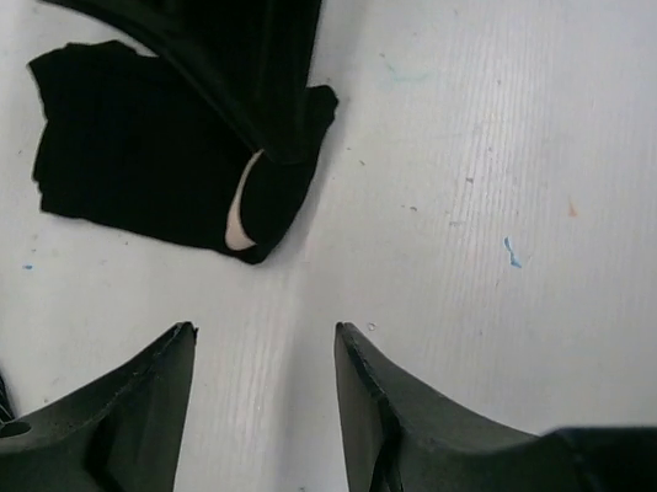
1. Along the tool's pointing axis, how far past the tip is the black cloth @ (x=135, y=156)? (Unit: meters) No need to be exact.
roughly 0.14 m
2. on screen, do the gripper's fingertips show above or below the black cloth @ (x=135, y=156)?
below
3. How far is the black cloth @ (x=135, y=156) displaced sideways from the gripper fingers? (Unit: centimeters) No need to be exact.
left by 8 cm
